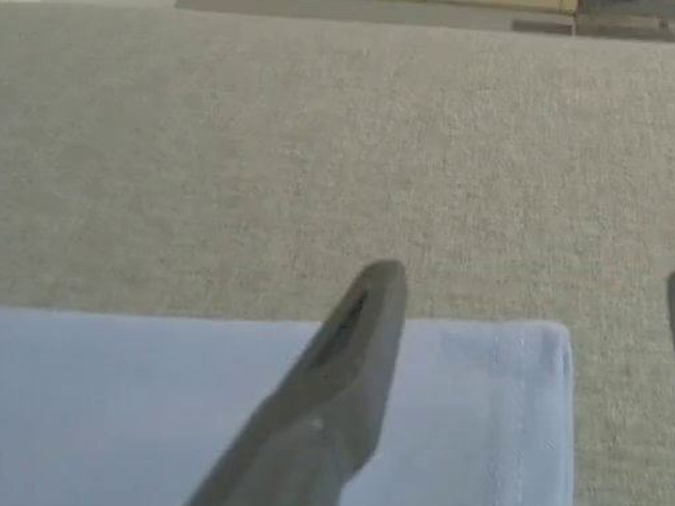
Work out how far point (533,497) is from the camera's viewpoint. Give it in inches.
5.8 inches
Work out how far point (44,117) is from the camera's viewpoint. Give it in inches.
9.5 inches
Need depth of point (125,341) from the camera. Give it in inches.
7.3 inches
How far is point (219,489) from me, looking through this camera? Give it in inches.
3.0 inches
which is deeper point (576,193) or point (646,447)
point (576,193)
